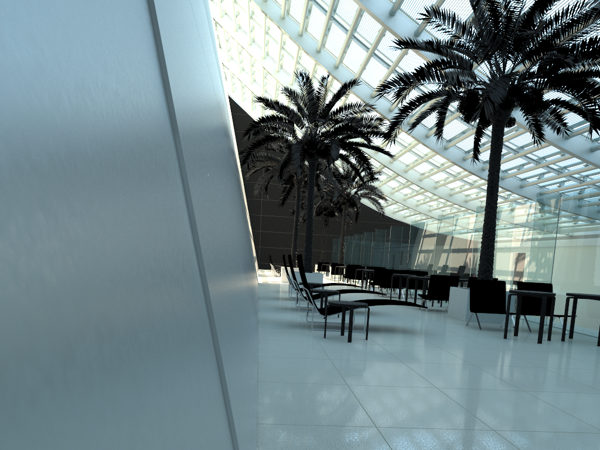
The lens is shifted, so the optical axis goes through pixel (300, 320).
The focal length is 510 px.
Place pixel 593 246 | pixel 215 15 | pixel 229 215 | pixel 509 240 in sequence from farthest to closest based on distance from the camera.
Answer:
pixel 215 15 > pixel 509 240 > pixel 593 246 > pixel 229 215

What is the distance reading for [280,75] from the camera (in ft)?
88.1

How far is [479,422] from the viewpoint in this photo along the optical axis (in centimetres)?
368

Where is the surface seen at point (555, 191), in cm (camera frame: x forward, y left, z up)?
(2144, -1071, 540)

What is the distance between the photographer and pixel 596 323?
29.5 ft

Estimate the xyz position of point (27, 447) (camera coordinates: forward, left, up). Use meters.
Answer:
(0.43, 0.23, -0.11)

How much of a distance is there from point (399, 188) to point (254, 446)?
3138 centimetres

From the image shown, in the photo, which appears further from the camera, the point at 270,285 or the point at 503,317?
the point at 270,285

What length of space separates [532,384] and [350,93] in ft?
67.9

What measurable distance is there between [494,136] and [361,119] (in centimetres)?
539

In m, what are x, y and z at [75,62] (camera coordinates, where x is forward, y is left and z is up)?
(0.77, 0.34, 0.39)

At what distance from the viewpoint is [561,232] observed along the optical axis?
1018 centimetres

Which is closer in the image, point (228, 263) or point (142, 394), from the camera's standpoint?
point (142, 394)

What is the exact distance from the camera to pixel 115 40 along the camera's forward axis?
1082 mm

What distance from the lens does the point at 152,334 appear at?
957mm

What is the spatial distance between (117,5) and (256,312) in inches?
291

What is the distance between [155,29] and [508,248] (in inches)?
470

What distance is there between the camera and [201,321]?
5.50ft

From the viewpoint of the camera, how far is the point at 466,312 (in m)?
10.4

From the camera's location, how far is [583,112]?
1046 centimetres

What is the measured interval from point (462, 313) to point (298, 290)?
3445 mm

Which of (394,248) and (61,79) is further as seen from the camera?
(394,248)

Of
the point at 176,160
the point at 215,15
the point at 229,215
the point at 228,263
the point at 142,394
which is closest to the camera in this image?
the point at 142,394
